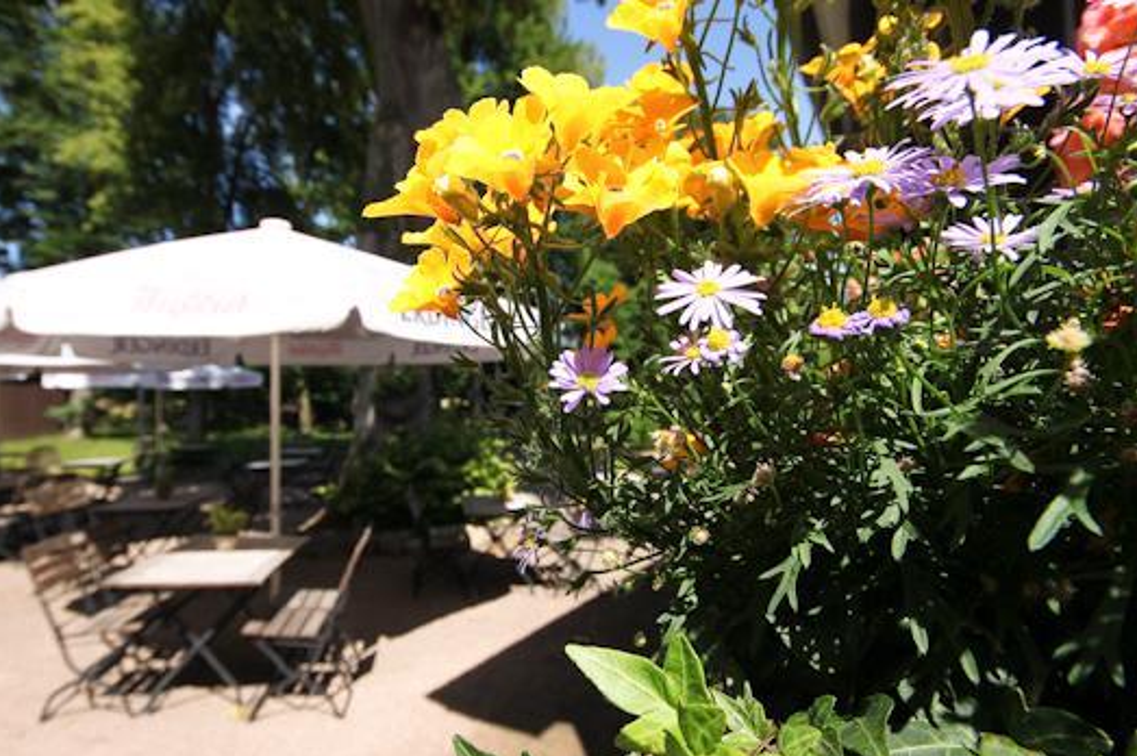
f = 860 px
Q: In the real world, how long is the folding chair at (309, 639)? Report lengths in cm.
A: 104 cm
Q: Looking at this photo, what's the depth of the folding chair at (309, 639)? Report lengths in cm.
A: 377 cm
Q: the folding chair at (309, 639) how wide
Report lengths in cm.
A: 53 cm
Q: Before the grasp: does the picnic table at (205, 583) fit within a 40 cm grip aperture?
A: no
